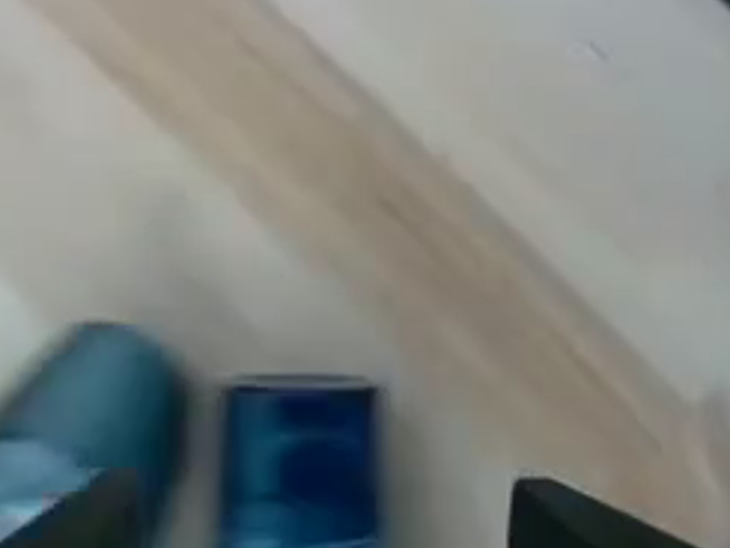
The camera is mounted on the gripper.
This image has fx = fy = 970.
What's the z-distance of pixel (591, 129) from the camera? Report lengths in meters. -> 0.212
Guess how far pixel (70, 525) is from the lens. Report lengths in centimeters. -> 8.4
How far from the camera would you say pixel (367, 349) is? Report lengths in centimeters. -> 19.7
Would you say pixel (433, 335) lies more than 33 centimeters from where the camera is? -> no
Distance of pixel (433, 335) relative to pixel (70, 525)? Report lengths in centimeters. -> 12.2
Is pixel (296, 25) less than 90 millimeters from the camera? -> no
